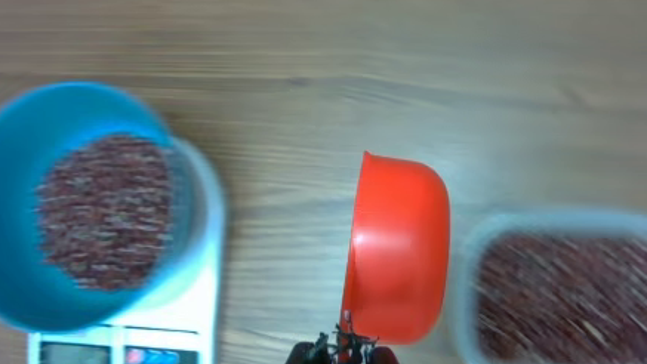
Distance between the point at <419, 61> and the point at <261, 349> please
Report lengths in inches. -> Around 10.7 inches.
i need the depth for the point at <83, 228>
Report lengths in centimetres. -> Around 37.5 centimetres.
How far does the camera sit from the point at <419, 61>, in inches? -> Around 15.8 inches.
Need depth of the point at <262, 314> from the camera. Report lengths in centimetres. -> Around 39.3 centimetres.
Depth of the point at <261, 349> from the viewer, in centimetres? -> Around 38.9 centimetres.
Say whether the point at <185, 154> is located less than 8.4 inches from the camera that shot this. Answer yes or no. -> No.
